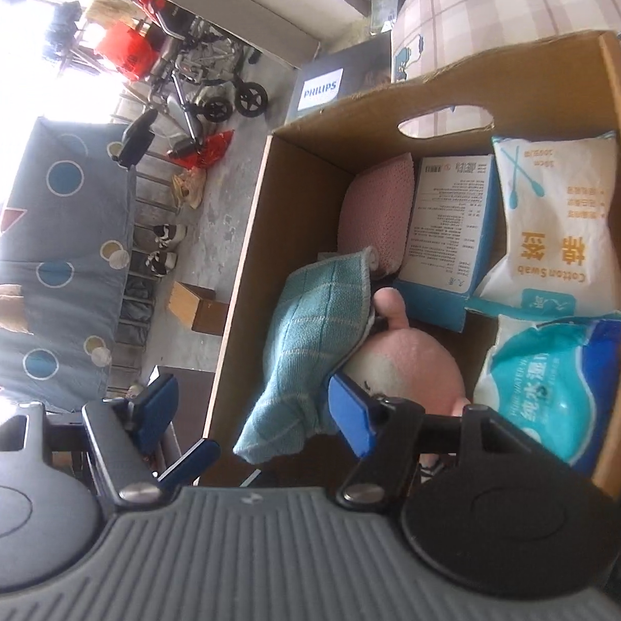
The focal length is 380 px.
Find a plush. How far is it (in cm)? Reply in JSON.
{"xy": [400, 362], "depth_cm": 22.4}
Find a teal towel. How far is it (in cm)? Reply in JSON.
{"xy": [321, 320], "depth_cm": 26.0}
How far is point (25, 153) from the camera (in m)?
1.825
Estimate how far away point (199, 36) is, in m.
1.414
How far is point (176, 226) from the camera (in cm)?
218.9
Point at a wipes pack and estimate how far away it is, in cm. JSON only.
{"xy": [550, 376], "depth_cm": 15.3}
